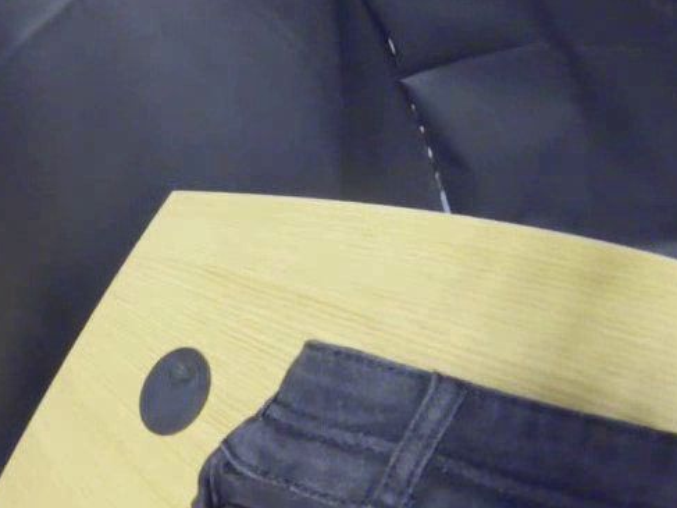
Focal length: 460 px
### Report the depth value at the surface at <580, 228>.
about 0.760 m

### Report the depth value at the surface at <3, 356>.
about 0.260 m

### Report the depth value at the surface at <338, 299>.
about 0.208 m

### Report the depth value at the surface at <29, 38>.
about 0.239 m

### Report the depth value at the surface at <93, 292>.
about 0.326 m

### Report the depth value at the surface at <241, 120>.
about 0.392 m

